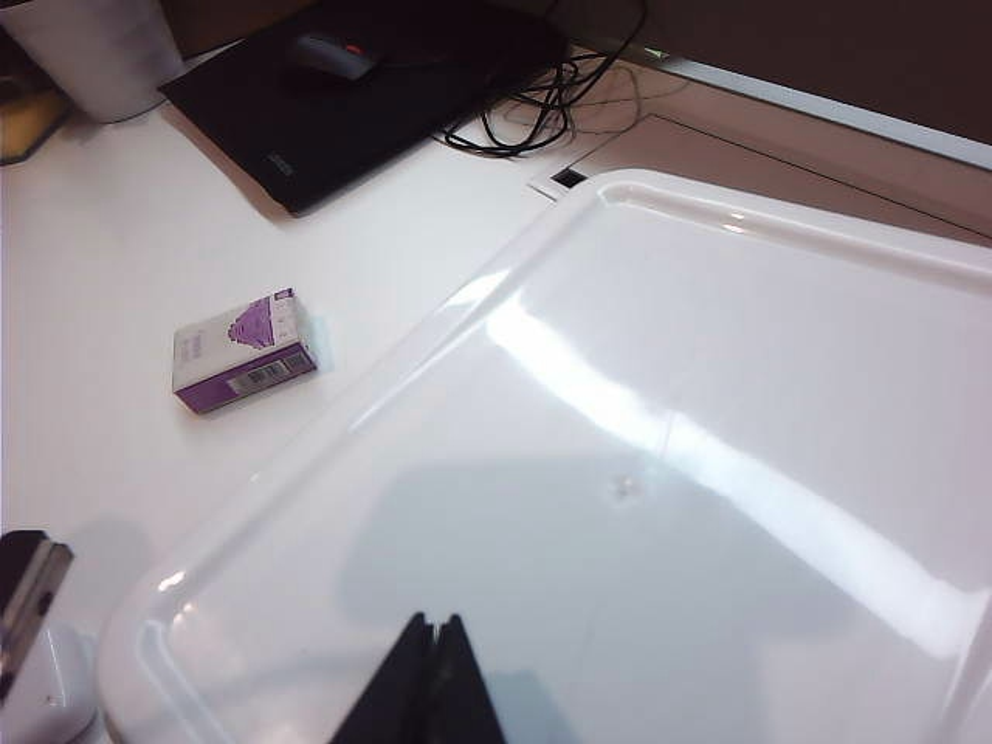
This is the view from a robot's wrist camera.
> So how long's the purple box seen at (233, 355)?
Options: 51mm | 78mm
78mm
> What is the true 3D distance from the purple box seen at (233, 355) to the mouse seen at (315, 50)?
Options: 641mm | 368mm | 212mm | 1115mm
368mm
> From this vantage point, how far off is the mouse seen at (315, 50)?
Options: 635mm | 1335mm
635mm
